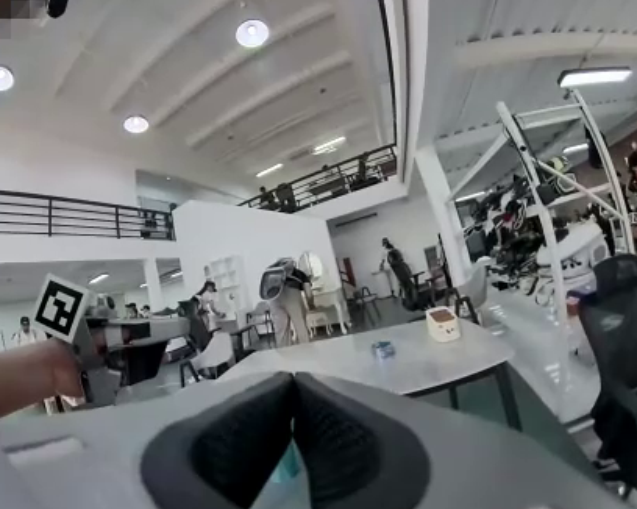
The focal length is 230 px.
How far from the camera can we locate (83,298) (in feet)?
0.64

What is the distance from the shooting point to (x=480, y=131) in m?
3.21

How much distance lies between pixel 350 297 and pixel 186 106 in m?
6.74

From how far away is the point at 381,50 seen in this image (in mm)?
4031

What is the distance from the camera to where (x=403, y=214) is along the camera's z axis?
610.9cm

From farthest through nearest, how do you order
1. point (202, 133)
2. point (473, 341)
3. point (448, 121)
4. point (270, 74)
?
point (202, 133) → point (270, 74) → point (448, 121) → point (473, 341)

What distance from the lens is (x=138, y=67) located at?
3577 millimetres

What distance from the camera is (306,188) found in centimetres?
660.1

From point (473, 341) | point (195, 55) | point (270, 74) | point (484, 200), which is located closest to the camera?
point (473, 341)

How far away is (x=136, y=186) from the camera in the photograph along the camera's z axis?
5.41 m

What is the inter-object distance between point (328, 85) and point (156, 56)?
466.9 cm

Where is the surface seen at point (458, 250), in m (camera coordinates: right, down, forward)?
(1.826, -0.053, 2.886)

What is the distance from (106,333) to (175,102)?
7533mm

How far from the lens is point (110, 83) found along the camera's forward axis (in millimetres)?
3532

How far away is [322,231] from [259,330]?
8.335 ft

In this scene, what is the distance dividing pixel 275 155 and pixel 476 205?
339.08 inches

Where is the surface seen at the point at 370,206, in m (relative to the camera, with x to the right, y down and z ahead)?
(1.410, -1.272, 6.229)

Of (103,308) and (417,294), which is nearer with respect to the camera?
(103,308)

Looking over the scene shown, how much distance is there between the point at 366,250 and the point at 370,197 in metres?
1.49

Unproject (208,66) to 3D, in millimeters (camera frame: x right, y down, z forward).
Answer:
(-2593, -4690, 4506)

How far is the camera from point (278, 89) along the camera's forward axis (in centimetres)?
582.8

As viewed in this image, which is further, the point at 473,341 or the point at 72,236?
the point at 72,236

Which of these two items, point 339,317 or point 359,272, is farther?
point 359,272
